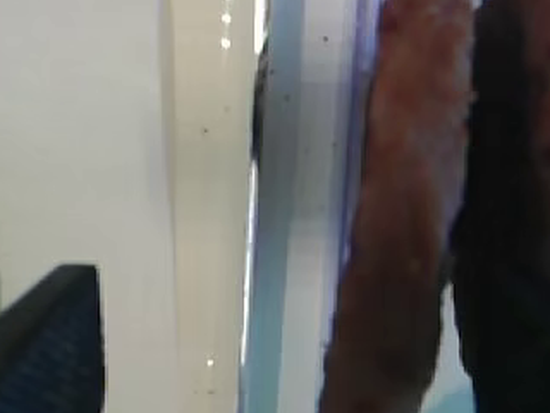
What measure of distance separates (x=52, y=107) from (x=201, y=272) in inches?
2.23

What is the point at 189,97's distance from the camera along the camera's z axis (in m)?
0.21

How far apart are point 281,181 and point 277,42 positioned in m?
0.04

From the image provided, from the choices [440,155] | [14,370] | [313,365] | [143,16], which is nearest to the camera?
[14,370]

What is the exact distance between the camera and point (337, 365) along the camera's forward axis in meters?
0.13

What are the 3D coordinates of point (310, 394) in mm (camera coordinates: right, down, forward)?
(10, 51, 231)

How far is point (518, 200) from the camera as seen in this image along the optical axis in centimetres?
12.8

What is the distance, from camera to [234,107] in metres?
0.21

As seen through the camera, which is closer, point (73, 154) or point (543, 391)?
point (543, 391)

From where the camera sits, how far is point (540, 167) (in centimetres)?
11.7

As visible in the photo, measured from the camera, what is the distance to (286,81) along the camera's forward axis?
205 mm

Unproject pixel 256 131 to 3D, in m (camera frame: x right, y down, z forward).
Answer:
(-0.005, -0.019, 0.209)

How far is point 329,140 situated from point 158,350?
7.3cm

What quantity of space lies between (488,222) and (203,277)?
96 millimetres

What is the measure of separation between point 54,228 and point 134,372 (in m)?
0.04

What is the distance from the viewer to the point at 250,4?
0.20m

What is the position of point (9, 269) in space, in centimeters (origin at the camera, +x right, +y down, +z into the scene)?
(-6.9, 1.6, 22.3)

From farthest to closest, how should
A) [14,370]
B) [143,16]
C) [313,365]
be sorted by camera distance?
[313,365]
[143,16]
[14,370]

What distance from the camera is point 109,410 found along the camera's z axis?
0.23 metres

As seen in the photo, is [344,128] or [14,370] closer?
[14,370]

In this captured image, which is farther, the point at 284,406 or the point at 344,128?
the point at 284,406

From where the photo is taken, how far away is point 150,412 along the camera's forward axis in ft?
0.77

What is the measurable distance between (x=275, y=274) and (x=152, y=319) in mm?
35
